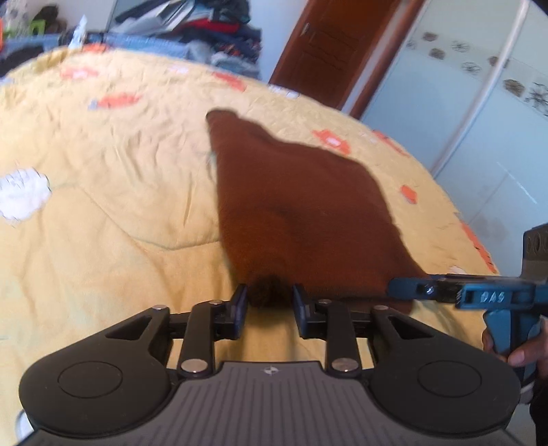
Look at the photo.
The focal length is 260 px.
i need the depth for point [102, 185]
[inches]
Approx. 7.6in

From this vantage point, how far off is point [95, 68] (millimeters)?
Approx. 378mm

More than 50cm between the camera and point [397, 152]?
Yes

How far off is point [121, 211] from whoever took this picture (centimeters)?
Approx. 18.5cm

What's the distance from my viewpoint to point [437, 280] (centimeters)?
Approx. 15.9cm

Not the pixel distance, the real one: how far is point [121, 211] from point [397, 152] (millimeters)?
Approx. 834mm

